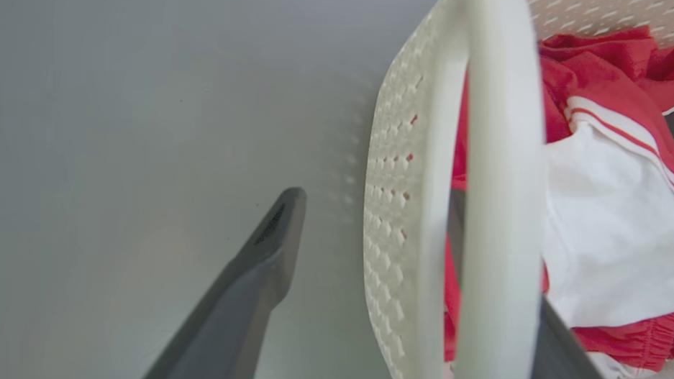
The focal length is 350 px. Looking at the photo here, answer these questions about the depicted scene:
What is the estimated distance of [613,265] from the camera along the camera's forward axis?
5.84 inches

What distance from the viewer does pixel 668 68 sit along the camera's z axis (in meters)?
0.164

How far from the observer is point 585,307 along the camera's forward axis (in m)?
0.158

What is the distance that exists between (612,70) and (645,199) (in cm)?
5.9

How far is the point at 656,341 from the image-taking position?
0.169 m

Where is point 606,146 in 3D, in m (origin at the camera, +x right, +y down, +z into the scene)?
(0.110, -0.018, 0.135)

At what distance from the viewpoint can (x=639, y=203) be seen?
5.54 inches

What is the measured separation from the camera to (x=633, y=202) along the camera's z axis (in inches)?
5.54

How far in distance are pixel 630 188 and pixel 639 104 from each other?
4.0 centimetres

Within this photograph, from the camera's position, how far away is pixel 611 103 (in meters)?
0.140

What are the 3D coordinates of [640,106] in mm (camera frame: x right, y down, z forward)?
(137, -38, 145)

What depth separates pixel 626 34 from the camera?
15.9 cm

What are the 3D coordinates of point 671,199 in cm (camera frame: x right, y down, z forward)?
(14.7, 0.5, 14.1)

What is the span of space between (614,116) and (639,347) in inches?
4.96

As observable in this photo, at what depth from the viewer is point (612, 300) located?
0.158 metres
